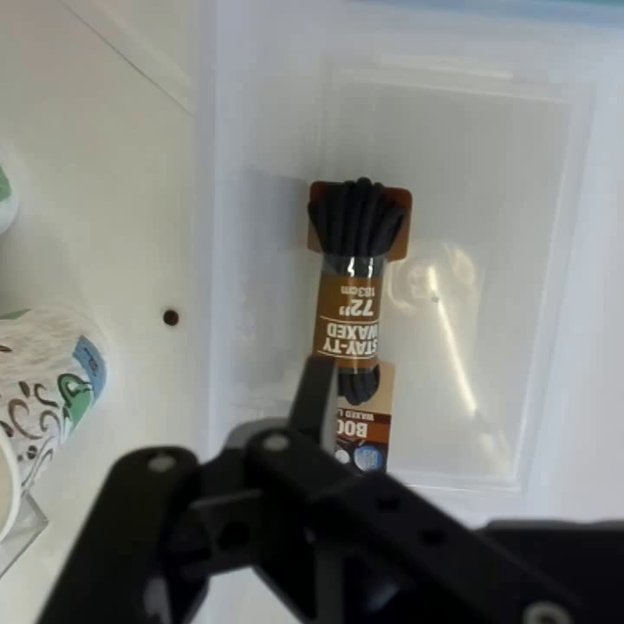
[request] What's the actual width across the brown label at (344, 339) (centimeters)? Say it as you would aloud.
[reply] Three centimetres.
[request] Please tell me how long the brown label at (344, 339) is. I need it in centimeters. Say it as you would aloud.
[reply] Four centimetres.
